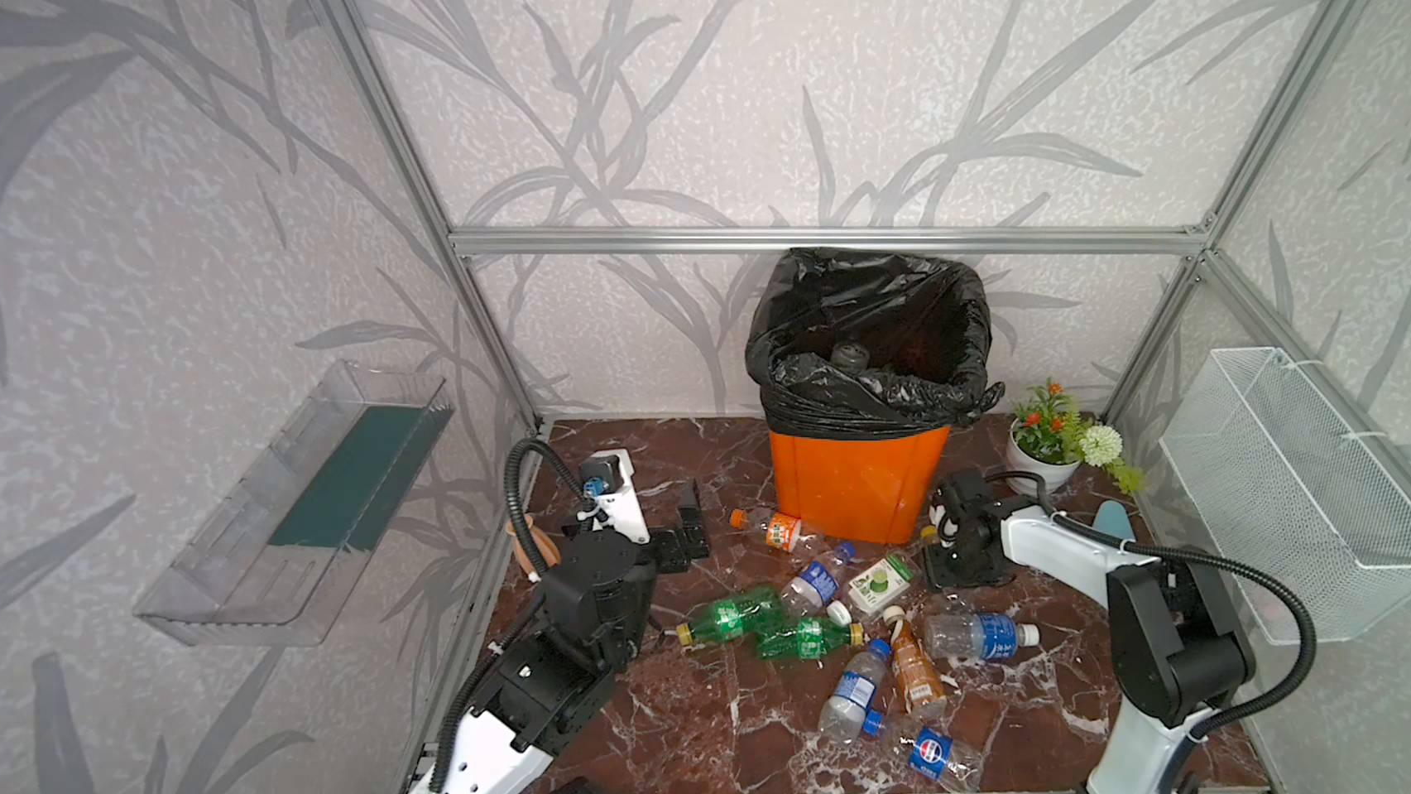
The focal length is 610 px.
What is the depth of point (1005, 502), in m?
0.739
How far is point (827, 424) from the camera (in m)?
0.813
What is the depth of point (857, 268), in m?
0.915
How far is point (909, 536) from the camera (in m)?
1.028
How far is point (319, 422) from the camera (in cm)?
72.6
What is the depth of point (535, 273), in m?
1.022
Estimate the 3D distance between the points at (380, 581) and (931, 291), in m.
0.890
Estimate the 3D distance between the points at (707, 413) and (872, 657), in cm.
60.8
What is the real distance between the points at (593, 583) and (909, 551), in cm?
67.2
